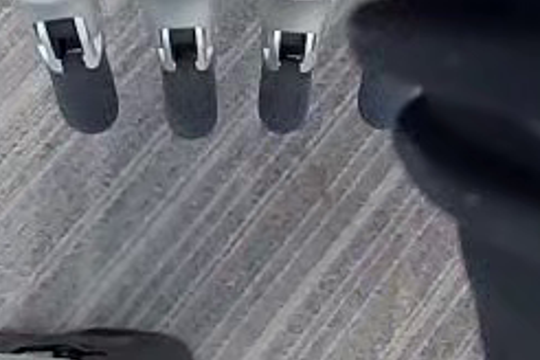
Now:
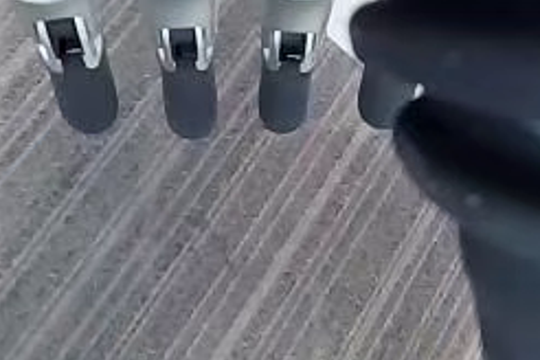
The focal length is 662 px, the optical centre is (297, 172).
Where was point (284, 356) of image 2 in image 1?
[370, 293]
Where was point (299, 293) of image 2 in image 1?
[391, 232]
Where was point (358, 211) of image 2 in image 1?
hidden
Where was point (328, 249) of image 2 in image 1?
hidden
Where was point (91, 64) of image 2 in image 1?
on the gripper
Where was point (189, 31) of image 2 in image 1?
on the gripper
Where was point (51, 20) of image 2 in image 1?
on the gripper
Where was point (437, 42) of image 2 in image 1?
on the gripper
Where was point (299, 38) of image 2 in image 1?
on the gripper
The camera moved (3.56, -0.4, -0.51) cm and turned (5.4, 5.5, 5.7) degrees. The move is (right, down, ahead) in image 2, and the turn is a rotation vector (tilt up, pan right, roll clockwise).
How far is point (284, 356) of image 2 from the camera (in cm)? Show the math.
Match in image 1: (370, 293)
Lens distortion: small
Without the rotation = (370, 293) rotated by (-5.4, -5.5, -5.7) degrees = (322, 353)
Shift in x = 322 - 284 = 38 px
Pixels from centre = 322 - 297 = 25 px
Depth = (focal length * move right - pixels from centre * move ahead) / shift = (662 * 3.56 - 25 * (-0.51)) / 38 = (2356.72 - (-12.75)) / 38 = 2369.47 / 38 = 62.4 cm
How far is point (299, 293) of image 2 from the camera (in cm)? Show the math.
Match in image 1: (391, 232)
Lens distortion: small
Without the rotation = (391, 232) rotated by (-5.4, -5.5, -5.7) degrees = (336, 288)
Shift in x = 336 - 299 = 37 px
Pixels from centre = 336 - 297 = 39 px
Depth = (focal length * move right - pixels from centre * move ahead) / shift = (662 * 3.56 - 39 * (-0.51)) / 37 = (2356.72 - (-19.89)) / 37 = 2376.61 / 37 = 64.2 cm
